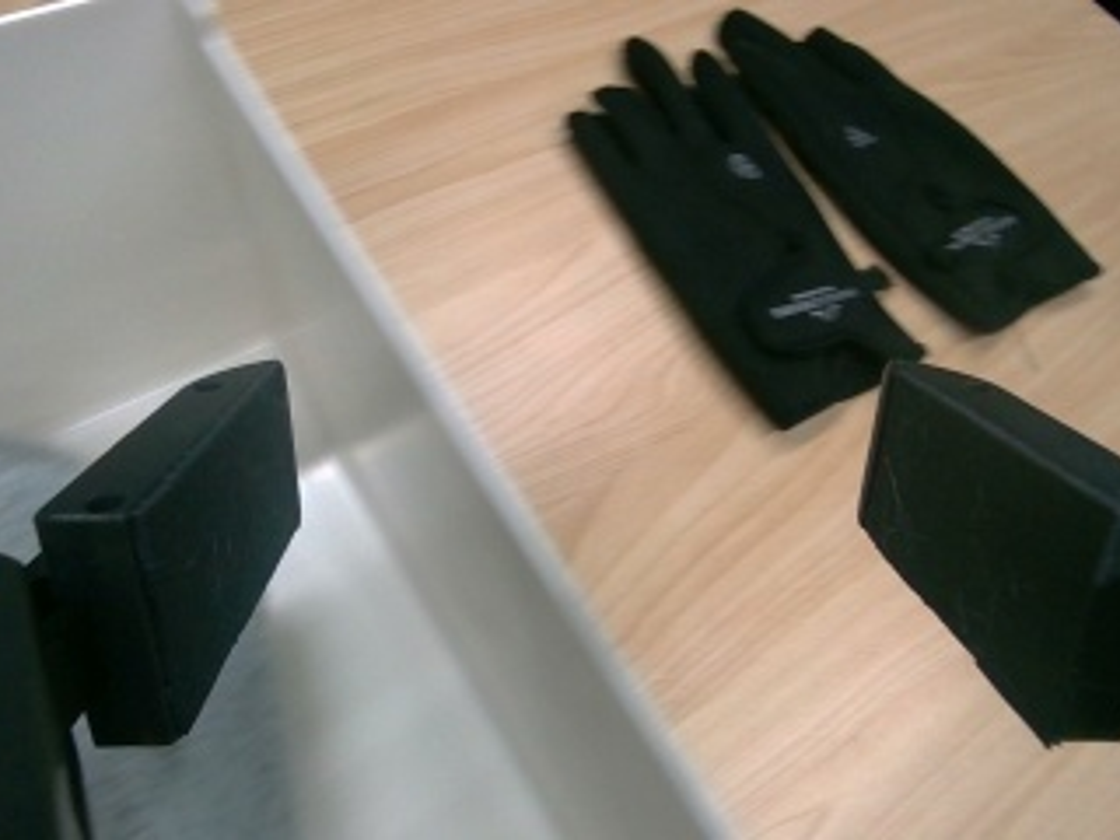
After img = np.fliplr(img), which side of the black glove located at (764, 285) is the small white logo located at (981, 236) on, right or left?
left

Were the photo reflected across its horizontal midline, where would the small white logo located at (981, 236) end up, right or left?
right

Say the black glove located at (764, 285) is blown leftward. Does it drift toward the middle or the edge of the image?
the middle

